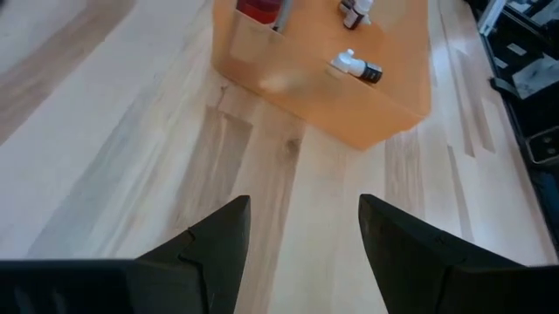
Compared with the fingertips, the small bottle at pixel (x=363, y=70) sits off to the side by 78 mm right.
The distance from the camera to the translucent orange tray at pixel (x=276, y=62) comes out to 212 mm.
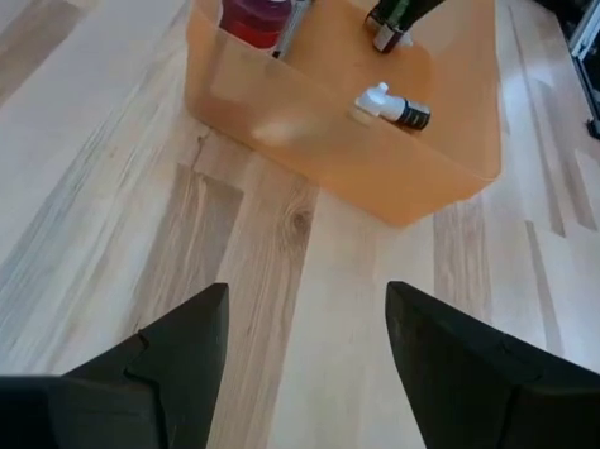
Compared with the fingertips, the translucent orange tray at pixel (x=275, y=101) sits off to the side by 10 mm left.
The distance from the camera to the small bottle at pixel (x=401, y=111) comes out to 308 mm.
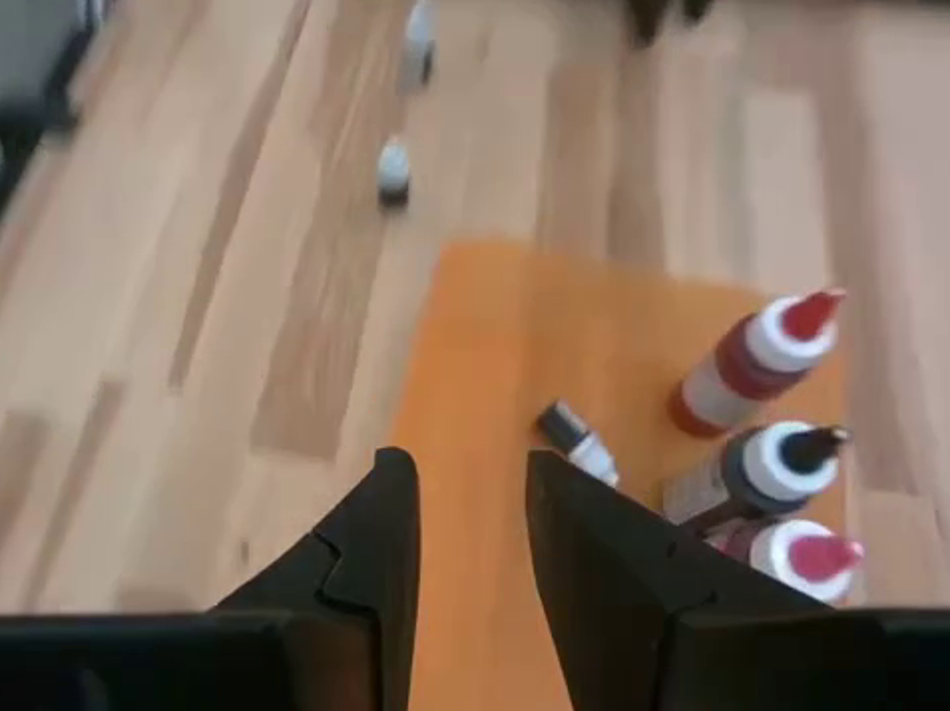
Compared with the fingertips, the red-labelled bottle at pixel (x=777, y=341) sits off to the side by 131 mm right.
The distance from the camera to the red-labelled bottle at pixel (x=777, y=341) comes out to 250 mm.
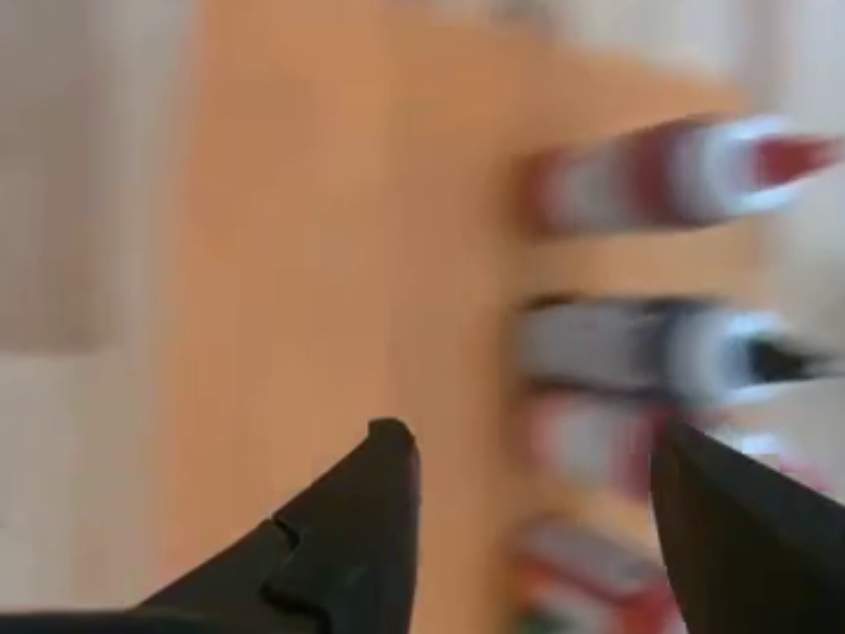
Compared with the fingertips, the red-labelled bottle at pixel (x=698, y=171) sits off to the side by 55 mm right.
The distance from the camera to the red-labelled bottle at pixel (x=698, y=171) comes out to 214 mm.
